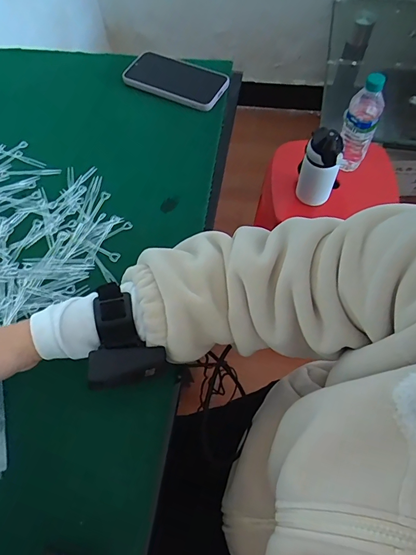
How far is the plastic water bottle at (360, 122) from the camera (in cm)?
81.4
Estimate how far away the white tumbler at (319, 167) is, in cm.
80.8
